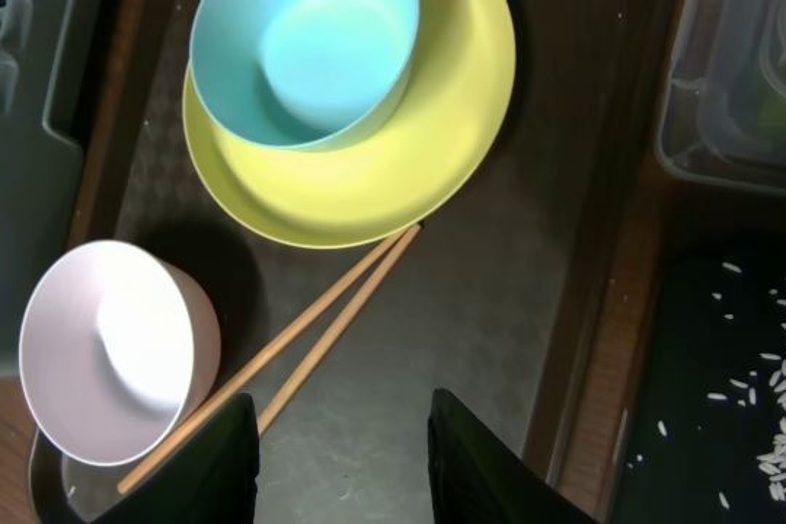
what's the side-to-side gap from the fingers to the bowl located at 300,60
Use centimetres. left by 2.1cm
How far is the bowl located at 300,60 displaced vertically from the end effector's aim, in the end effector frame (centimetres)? up by 6.3cm
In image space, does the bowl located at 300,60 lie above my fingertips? yes
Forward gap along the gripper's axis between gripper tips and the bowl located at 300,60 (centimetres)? approx. 22.8cm
